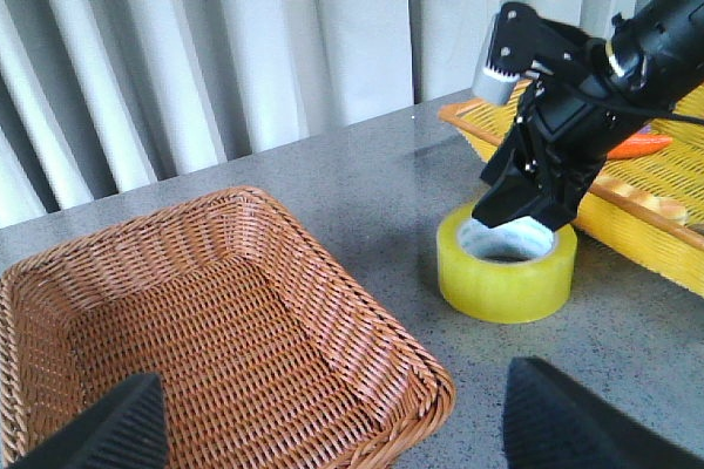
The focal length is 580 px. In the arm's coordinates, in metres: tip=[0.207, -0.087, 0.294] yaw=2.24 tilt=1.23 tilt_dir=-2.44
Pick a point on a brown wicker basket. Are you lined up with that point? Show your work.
Brown wicker basket: pixel (297, 387)
Where the gripper would land if it went straight down: below the image
Gap right in the image ≈ -0.043 m
Gap up in the image ≈ 0.187 m
Image right, in the arm's axes = (cos(yaw), sin(yaw)) = (cos(2.24), sin(2.24)) = (-0.620, 0.784)
Image up, in the arm's axes = (-sin(yaw), cos(yaw)) = (-0.784, -0.620)
Move = gap right × image right + gap up × image up = -0.043 × (-0.620, 0.784) + 0.187 × (-0.784, -0.620) = (-0.120, -0.150) m
New position = tip + move = (0.207, -0.087) + (-0.120, -0.150) = (0.087, -0.237) m
Length of the move = √((-0.120)² + (-0.150)²) = 0.192 m
Lined up (within 0.02 m)? 0.192 ≥ 0.02, so no
